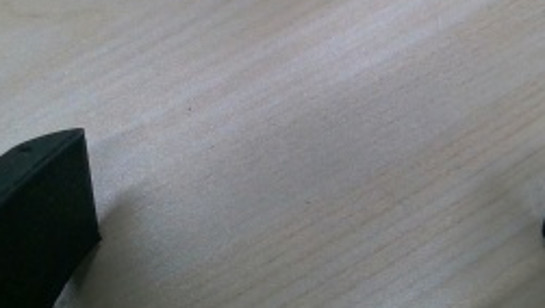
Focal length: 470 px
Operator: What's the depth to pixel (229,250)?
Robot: Its depth is about 102 millimetres.
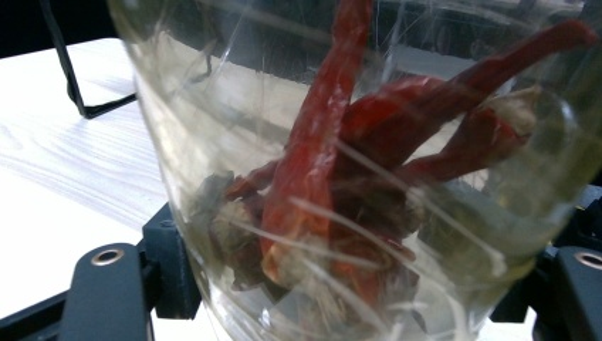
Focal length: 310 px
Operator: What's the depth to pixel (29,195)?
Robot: Its depth is about 279 millimetres.
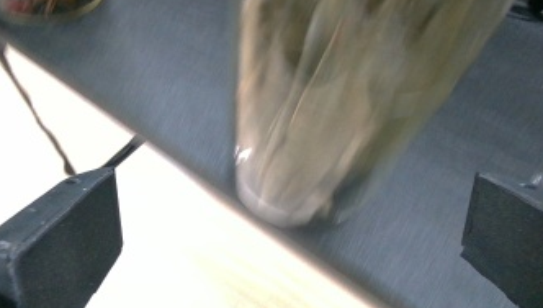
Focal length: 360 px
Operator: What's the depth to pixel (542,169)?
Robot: Its depth is about 180 millimetres.
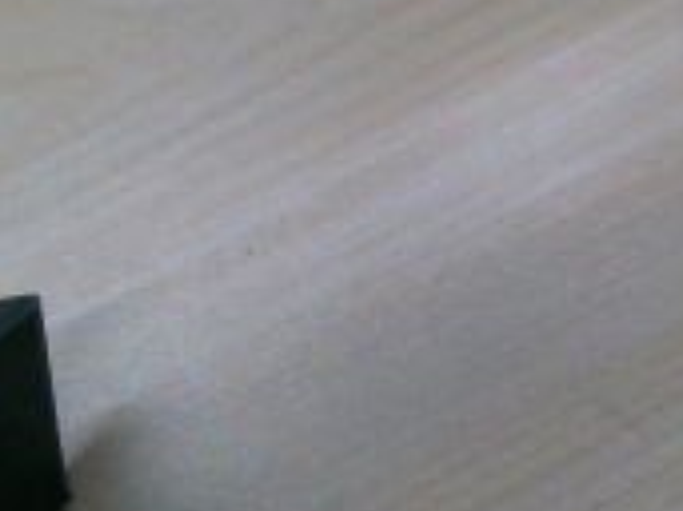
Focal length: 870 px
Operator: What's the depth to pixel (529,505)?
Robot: Its depth is about 99 millimetres.
